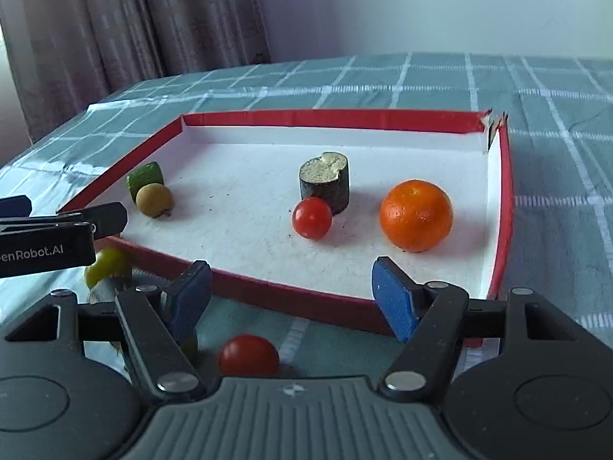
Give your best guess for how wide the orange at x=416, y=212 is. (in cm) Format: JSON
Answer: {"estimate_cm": 4.2}
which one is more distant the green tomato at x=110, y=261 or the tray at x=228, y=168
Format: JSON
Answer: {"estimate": "tray"}
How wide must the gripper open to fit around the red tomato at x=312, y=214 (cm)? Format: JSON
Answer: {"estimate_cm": 2.6}
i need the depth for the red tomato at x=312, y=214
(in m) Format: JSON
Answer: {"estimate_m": 0.243}
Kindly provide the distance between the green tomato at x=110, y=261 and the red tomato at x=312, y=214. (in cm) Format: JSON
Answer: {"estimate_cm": 13.3}
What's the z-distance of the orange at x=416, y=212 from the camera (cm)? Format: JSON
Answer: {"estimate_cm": 20.8}
